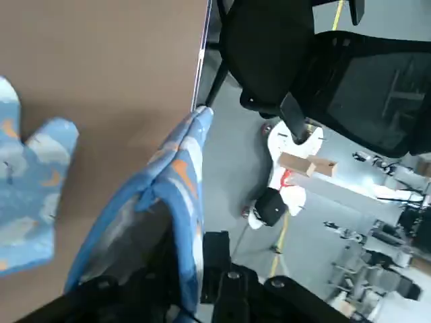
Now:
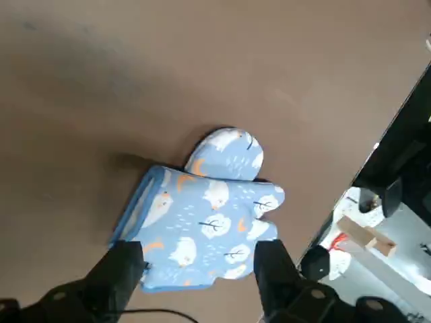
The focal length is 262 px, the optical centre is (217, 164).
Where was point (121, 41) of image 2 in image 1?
out of view
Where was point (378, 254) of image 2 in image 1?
[323, 177]
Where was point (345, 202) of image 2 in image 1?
[278, 139]
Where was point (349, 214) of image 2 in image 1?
[285, 149]
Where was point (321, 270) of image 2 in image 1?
[277, 209]
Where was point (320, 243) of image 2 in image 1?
[269, 184]
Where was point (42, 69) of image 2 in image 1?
out of view
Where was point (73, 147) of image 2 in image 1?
out of view
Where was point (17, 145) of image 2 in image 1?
out of view
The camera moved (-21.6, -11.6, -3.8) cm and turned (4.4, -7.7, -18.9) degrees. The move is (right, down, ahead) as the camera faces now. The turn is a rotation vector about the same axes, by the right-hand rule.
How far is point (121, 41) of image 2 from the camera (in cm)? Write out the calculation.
Match in image 1: out of view, so can't triangulate
Estimated depth ~ 23.7 cm
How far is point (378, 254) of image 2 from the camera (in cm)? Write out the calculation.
Match in image 1: (323, 177)
Lens distortion: small
Without the rotation = (323, 177) rotated by (-4.4, 7.7, 18.9) degrees = (353, 241)
Shift in x = 353 - 378 = -25 px
Pixels from centre = 353 - 217 = 136 px
Depth = (focal length * move right - pixels from centre * move ahead) / shift = (262 * (-21.6) - 136 * (-3.8)) / (-25) = (-5659.2 - (-516.8)) / (-25) = -5142.4 / (-25) = 205.7 cm
